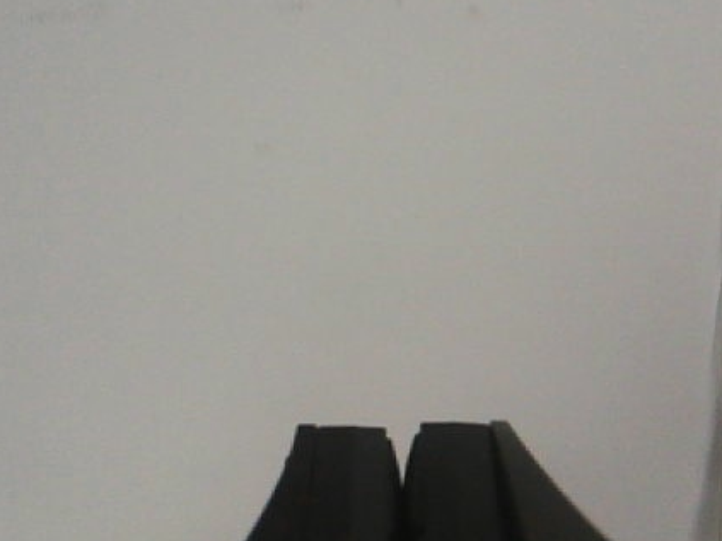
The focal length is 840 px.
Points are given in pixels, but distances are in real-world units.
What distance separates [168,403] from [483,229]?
306mm

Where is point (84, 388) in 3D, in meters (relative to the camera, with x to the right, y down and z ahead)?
(-0.232, 0.100, 0.734)

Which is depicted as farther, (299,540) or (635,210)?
(635,210)

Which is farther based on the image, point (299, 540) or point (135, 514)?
point (135, 514)

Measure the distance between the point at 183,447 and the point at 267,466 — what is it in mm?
73

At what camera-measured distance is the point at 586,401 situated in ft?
2.39

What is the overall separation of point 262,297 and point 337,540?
2.108ft

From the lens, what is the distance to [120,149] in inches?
28.16

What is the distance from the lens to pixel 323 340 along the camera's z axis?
0.73m

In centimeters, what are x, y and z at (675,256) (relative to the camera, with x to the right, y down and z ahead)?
(26.9, -1.1, 71.6)

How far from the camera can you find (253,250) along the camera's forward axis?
2.365 ft

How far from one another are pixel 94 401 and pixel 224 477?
12.7cm

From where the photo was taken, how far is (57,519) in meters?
0.75

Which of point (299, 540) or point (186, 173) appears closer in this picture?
point (299, 540)

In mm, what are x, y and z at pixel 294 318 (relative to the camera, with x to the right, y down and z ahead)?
(-56, 41, 726)

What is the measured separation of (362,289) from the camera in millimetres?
722

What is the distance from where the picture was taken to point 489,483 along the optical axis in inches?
3.85

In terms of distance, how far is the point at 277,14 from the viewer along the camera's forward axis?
2.309ft

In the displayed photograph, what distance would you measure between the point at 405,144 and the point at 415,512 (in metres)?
0.63

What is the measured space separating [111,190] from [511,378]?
1.221 feet

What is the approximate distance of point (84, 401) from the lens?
73.5 cm
